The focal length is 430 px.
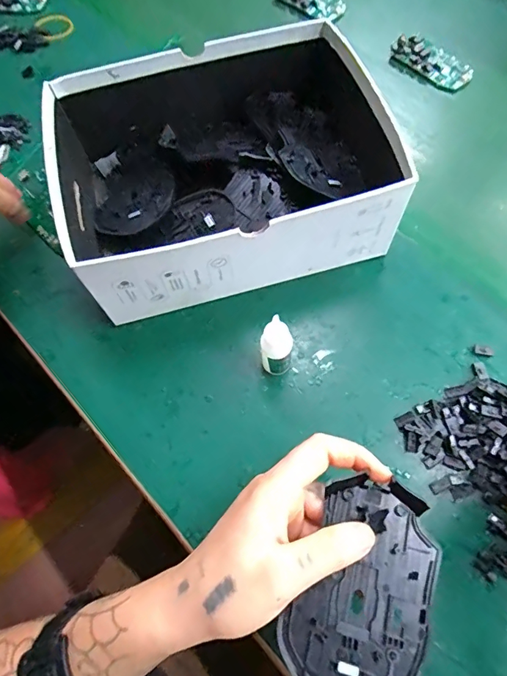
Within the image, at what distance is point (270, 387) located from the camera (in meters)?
0.331

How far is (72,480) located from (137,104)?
855 millimetres

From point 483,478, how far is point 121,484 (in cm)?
89.7

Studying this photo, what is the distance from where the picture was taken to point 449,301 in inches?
13.97

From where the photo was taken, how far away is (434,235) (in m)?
0.383

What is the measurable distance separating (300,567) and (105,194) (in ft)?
1.150

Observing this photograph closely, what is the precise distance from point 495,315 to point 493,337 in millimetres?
22

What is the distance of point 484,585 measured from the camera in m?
0.273

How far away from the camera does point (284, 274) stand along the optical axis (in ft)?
1.160

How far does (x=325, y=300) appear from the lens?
1.162ft

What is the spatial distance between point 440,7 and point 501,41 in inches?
3.77

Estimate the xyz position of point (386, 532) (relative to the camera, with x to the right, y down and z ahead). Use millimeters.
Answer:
(76, 110, 245)

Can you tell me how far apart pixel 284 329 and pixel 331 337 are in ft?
0.233

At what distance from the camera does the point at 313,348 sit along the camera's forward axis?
13.39 inches

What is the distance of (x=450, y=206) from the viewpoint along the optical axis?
39.9cm

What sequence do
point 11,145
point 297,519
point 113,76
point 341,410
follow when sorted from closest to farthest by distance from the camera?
point 297,519
point 341,410
point 113,76
point 11,145

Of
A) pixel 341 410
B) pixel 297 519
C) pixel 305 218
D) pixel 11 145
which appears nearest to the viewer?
pixel 297 519

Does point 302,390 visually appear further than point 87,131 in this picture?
No

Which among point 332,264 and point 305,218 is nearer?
point 305,218

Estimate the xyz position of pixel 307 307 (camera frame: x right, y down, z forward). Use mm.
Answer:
(44, -25, 351)

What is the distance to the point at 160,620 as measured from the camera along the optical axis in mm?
228

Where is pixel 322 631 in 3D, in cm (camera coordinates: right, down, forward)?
(3.6, 15.1, 22.4)
